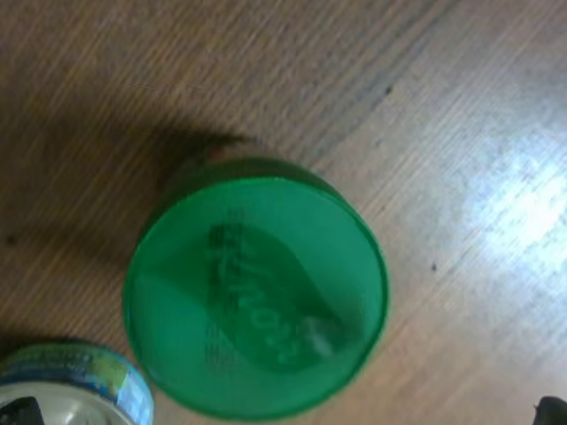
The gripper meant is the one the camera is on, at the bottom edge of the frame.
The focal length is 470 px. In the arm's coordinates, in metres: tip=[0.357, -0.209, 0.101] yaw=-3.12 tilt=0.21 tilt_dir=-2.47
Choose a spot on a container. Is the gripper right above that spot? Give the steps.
Container: pixel (258, 286)
Going straight down, the gripper lands at: (273, 355)
Gap right in the picture ~ -0.004 m
Gap up in the picture ~ 0.019 m
Picture right, in the arm's axes = (cos(yaw), sin(yaw)) = (cos(-3.12), sin(-3.12)) = (-1.000, -0.022)
Picture up, in the arm's axes = (-sin(yaw), cos(yaw)) = (0.022, -1.000)
Move = gap right * picture right + gap up * picture up = -0.004 * (-1.000, -0.022) + 0.019 * (0.022, -1.000) = (0.004, -0.019) m
New position = tip + move = (0.357, -0.209) + (0.004, -0.019) = (0.361, -0.228) m
Length of the move = sqrt(0.004**2 + (-0.019)**2) = 0.019 m
Lined up (within 0.02 m)? 0.019 < 0.02, so yes
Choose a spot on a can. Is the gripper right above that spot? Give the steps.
Can: pixel (87, 388)
Going straight down, the gripper lands at: (273, 355)
Gap right in the picture ~ -0.062 m
Gap up in the picture ~ -0.039 m
Picture right, in the arm's axes = (cos(yaw), sin(yaw)) = (cos(-3.12), sin(-3.12)) = (-1.000, -0.022)
Picture up, in the arm's axes = (-sin(yaw), cos(yaw)) = (0.022, -1.000)
Move = gap right * picture right + gap up * picture up = -0.062 * (-1.000, -0.022) + (-0.039) * (0.022, -1.000) = (0.061, 0.040) m
New position = tip + move = (0.357, -0.209) + (0.061, 0.040) = (0.418, -0.169) m
Length of the move = sqrt(0.061**2 + 0.040**2) = 0.073 m
Lined up (within 0.02 m)? 0.073 >= 0.02, so no
